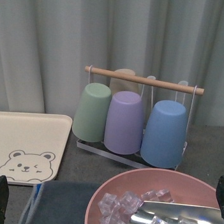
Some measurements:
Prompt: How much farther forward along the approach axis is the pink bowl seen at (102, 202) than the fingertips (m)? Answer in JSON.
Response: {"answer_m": 0.177}

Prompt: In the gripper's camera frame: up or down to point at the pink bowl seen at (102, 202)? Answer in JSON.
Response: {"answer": "down"}

